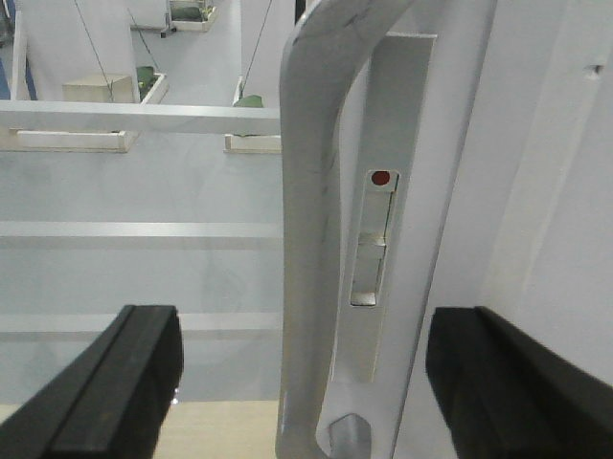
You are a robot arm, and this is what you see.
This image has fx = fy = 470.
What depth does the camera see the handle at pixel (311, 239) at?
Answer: About 19.0 centimetres from the camera.
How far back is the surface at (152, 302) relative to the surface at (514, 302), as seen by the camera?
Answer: 5.0 centimetres farther.
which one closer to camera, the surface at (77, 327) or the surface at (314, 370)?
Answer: The closer one is the surface at (314, 370).
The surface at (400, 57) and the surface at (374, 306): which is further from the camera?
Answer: The surface at (374, 306), by depth.
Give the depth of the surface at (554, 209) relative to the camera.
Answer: Roughly 23.9 centimetres from the viewpoint.
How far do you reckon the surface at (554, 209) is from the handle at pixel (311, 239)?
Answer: About 13.2 centimetres apart.
